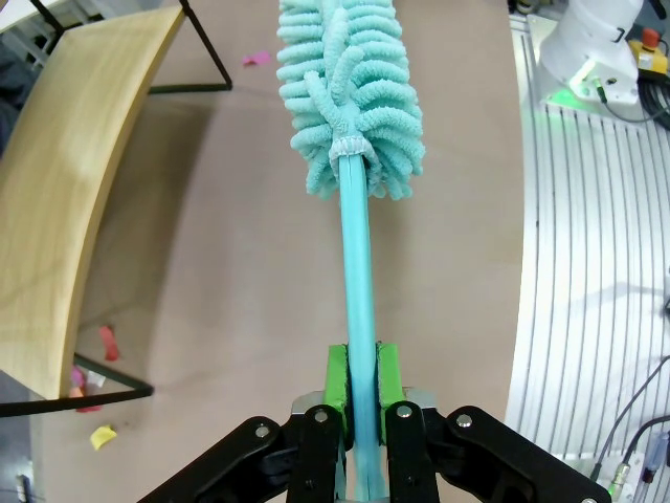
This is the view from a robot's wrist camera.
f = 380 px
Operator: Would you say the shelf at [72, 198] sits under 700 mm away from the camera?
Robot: yes
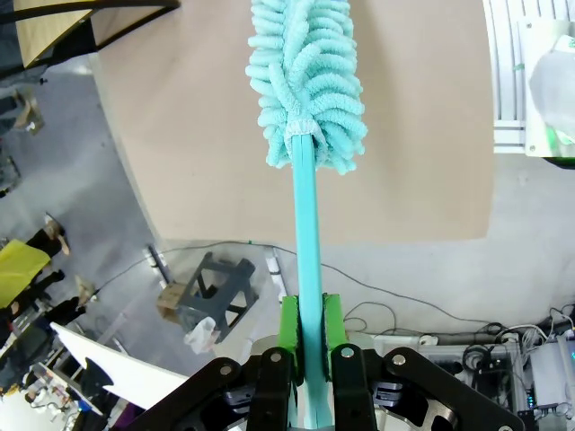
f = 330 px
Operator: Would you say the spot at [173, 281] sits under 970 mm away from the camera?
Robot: no
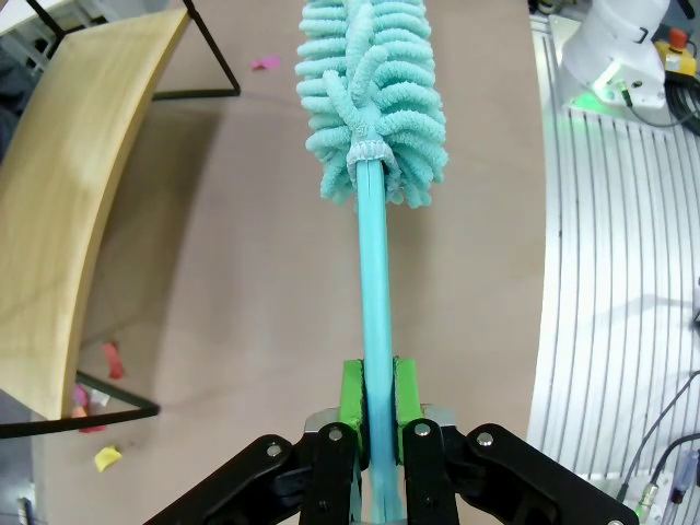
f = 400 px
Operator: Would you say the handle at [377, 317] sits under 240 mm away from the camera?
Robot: yes
